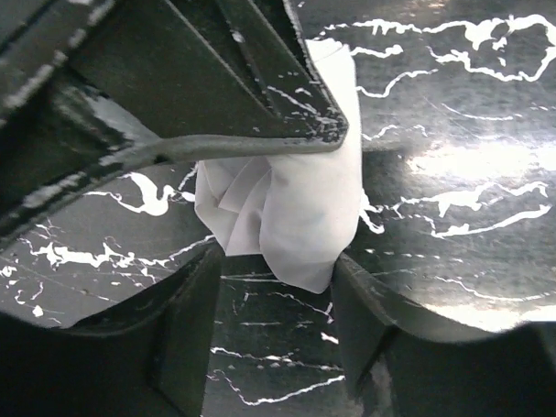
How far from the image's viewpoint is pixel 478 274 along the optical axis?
144 millimetres

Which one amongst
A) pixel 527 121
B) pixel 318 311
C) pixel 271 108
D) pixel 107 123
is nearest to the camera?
pixel 107 123

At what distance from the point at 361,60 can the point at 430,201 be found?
2.56 inches

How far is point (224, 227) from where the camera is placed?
165mm

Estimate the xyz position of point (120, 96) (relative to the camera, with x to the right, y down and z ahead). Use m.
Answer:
(-0.028, -0.020, 0.063)

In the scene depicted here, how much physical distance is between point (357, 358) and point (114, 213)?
146mm

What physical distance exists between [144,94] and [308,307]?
0.123m

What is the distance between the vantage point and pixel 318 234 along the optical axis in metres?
0.132

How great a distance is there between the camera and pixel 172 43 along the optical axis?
2.92 inches

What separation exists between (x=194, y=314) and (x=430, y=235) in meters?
0.102

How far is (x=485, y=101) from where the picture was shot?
0.138 meters

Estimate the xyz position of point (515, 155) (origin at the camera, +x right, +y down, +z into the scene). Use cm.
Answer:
(9.3, -2.1, 13.7)

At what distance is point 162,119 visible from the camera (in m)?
0.069

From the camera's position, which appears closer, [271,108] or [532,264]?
[271,108]

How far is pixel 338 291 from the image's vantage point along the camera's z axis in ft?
0.399

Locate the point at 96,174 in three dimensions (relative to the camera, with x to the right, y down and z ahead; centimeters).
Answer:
(-2.8, -0.5, 5.6)

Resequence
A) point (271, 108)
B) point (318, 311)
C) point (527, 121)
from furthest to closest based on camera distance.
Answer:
1. point (318, 311)
2. point (527, 121)
3. point (271, 108)

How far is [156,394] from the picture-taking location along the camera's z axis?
2.69 inches

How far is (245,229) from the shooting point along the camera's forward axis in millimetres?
161

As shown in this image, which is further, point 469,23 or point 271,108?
point 469,23

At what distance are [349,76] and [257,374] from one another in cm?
14.1

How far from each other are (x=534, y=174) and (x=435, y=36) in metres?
0.067
